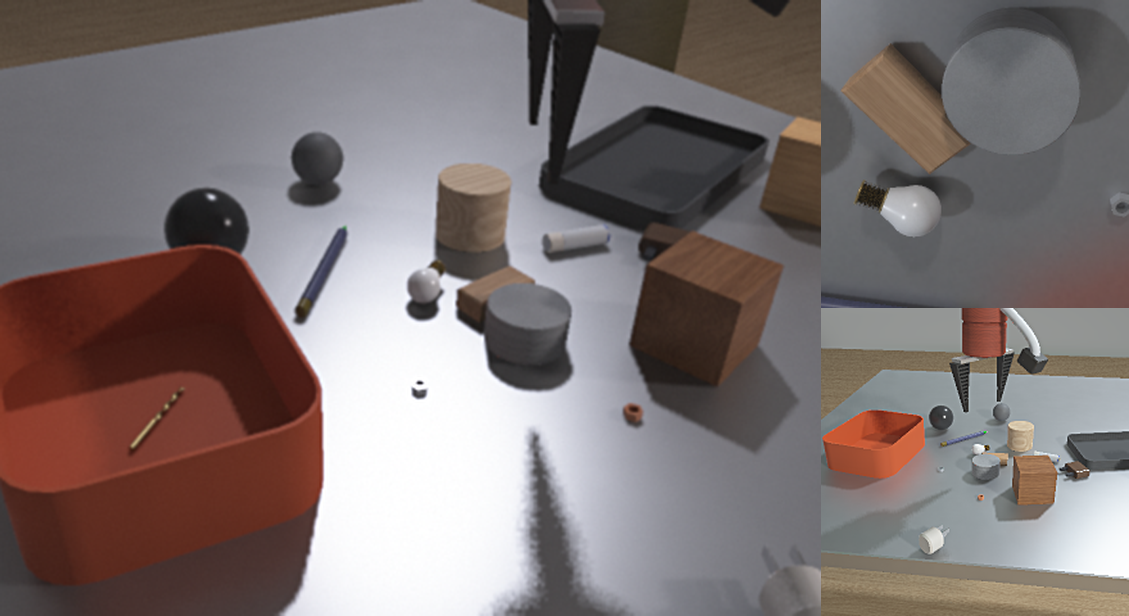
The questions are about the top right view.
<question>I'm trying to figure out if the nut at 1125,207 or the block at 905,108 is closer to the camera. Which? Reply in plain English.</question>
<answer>The block, it seems.</answer>
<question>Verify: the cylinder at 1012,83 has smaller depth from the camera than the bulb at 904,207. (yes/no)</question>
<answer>yes</answer>
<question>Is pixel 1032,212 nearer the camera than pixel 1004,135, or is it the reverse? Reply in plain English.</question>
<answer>I'd say pixel 1004,135.</answer>
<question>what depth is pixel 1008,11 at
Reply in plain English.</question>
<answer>Roughly 20.6 cm.</answer>
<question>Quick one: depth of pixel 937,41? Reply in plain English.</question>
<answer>The camera is 22.1 cm from pixel 937,41.</answer>
